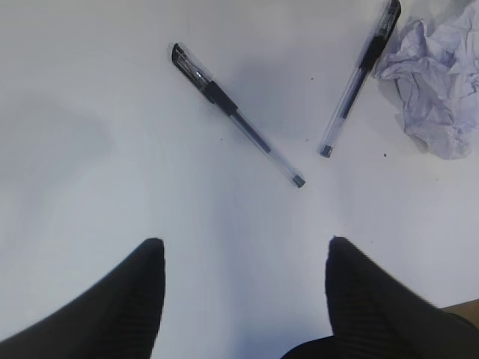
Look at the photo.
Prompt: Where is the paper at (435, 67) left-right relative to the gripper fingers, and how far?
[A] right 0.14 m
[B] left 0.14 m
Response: A

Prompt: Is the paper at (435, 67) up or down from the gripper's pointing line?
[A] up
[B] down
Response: A

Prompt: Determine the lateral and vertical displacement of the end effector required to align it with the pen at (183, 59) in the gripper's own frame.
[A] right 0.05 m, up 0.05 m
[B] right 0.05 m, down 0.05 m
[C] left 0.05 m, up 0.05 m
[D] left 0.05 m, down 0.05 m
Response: C

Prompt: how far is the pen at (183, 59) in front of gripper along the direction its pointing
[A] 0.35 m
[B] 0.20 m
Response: B

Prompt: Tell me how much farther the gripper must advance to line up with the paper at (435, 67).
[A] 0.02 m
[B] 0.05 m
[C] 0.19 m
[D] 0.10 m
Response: C

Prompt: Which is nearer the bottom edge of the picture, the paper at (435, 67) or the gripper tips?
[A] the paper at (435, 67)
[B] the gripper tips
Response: B

